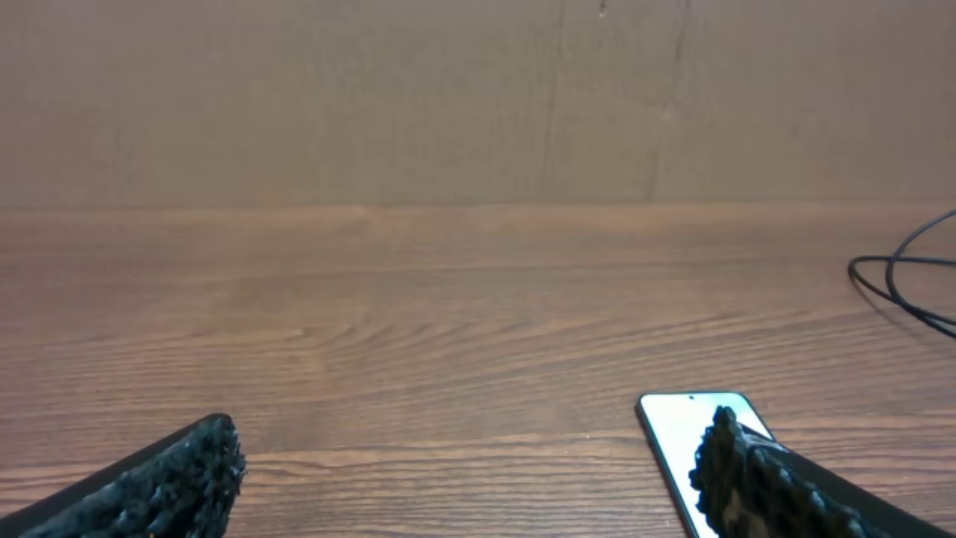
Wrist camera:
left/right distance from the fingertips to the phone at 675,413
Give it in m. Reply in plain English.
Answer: Something like 0.129 meters to the right.
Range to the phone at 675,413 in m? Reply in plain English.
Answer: 0.315 meters.
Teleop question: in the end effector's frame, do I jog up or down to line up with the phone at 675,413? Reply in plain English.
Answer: Move the gripper down.
